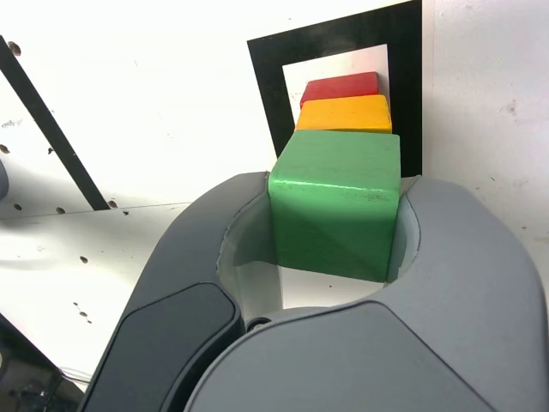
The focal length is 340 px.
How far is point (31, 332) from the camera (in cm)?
50.4
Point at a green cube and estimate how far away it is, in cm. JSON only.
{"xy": [334, 180], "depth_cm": 9.8}
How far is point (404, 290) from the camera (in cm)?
6.4
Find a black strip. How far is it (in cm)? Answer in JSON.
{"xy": [18, 76], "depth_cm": 24.7}
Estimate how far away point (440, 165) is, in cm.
22.1
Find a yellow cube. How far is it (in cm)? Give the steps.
Pixel: (363, 113)
Endpoints: (300, 113), (389, 113)
Size in pixels = 389 - 300 = 89 px
Actual size ~ 4.0 cm
Depth = focal length * actual size / size in pixels = 340 * 4.0 / 89 = 15.3 cm
